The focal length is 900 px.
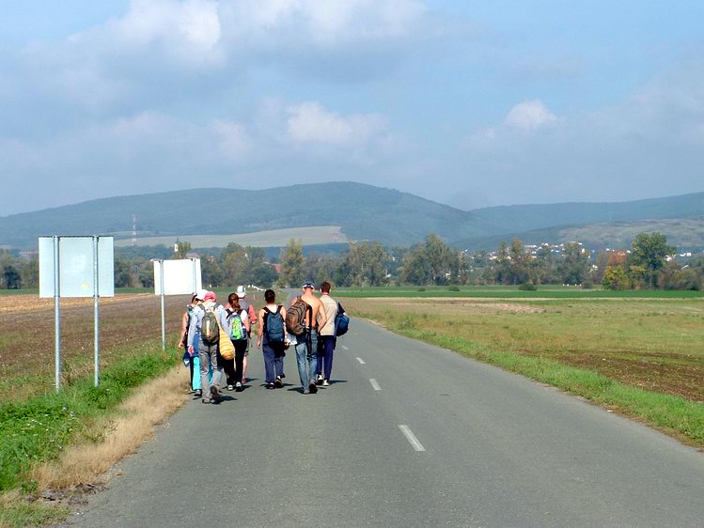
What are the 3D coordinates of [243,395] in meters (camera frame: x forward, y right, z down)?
(16.34, -1.96, 2.38)

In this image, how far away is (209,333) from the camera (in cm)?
1508

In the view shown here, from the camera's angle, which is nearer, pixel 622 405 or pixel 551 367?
pixel 622 405

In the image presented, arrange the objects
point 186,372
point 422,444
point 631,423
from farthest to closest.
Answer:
point 186,372 > point 631,423 > point 422,444

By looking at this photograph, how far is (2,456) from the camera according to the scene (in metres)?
9.16

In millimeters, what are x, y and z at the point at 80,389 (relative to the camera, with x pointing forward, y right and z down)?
(15357, -4635, 2141)

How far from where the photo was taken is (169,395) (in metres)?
15.8

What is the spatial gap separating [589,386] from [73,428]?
9.93 metres

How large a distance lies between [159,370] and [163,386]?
323 centimetres

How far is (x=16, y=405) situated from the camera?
44.2 ft

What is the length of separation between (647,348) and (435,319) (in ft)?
68.1

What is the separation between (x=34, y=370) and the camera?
22.6 meters

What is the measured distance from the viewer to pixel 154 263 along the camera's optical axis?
30.4 metres

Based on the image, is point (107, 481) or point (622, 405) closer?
point (107, 481)

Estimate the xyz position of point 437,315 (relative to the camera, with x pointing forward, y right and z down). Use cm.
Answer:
(6582, 625, 375)

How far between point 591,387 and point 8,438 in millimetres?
10853

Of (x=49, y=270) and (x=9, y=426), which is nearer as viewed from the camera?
(x=9, y=426)

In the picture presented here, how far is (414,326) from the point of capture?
148 feet

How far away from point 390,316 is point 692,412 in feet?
143

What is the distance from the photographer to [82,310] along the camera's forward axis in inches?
2965

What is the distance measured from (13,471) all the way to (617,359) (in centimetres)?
2213

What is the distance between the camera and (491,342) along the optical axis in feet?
113

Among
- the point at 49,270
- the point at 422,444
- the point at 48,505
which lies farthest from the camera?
the point at 49,270
